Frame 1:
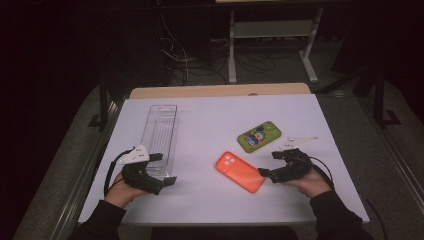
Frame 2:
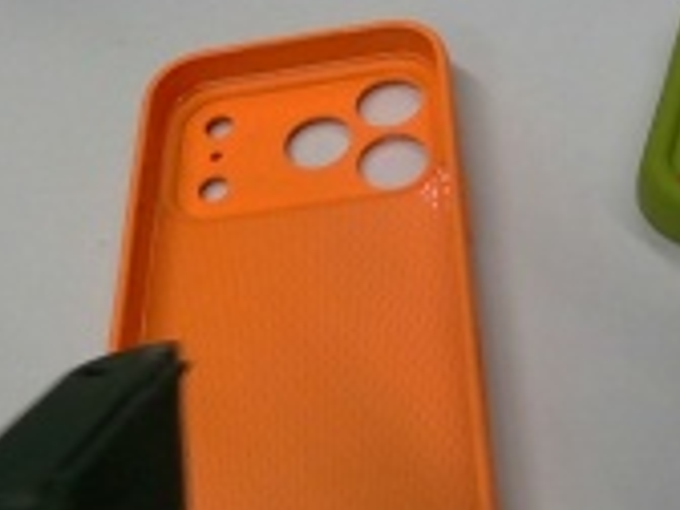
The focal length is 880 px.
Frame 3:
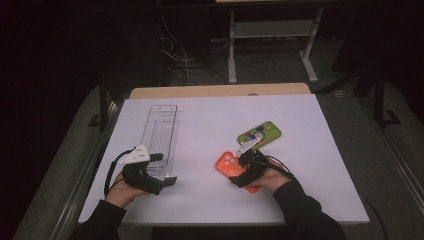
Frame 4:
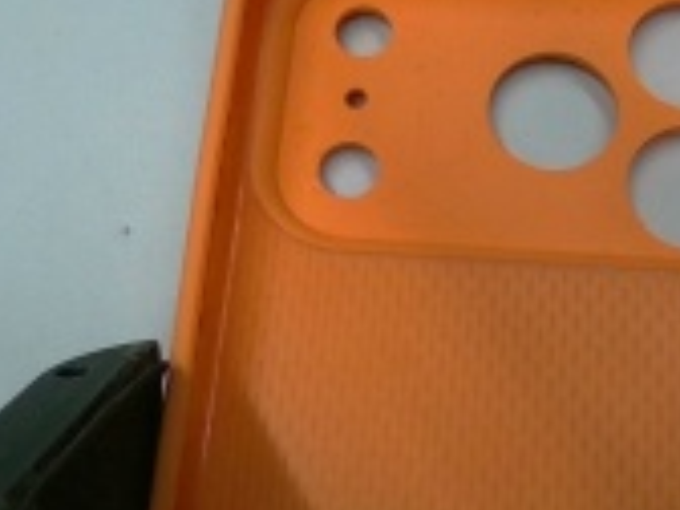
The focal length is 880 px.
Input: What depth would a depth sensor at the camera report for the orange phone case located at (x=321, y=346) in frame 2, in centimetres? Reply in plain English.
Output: Along the camera's viewing axis, the orange phone case located at (x=321, y=346) in frame 2 is 18.6 cm out.
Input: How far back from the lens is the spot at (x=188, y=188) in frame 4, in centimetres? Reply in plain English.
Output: The estimated depth of the spot at (x=188, y=188) in frame 4 from the camera is 12.0 cm.
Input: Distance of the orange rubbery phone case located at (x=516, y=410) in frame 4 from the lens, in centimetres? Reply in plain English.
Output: In camera coordinates, the orange rubbery phone case located at (x=516, y=410) in frame 4 has a depth of 8.9 cm.
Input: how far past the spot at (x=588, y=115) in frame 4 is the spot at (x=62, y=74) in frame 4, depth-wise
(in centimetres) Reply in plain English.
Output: Relative to the camera, the spot at (x=62, y=74) in frame 4 is deeper than the spot at (x=588, y=115) in frame 4 by 2.7 cm.
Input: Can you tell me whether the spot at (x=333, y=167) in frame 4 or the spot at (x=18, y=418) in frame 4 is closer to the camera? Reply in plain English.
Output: Of the spot at (x=333, y=167) in frame 4 and the spot at (x=18, y=418) in frame 4, the lower depth value goes to the spot at (x=18, y=418) in frame 4.
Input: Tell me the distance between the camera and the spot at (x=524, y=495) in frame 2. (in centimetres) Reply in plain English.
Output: Measured from the camera, the spot at (x=524, y=495) in frame 2 is 15.7 cm away.
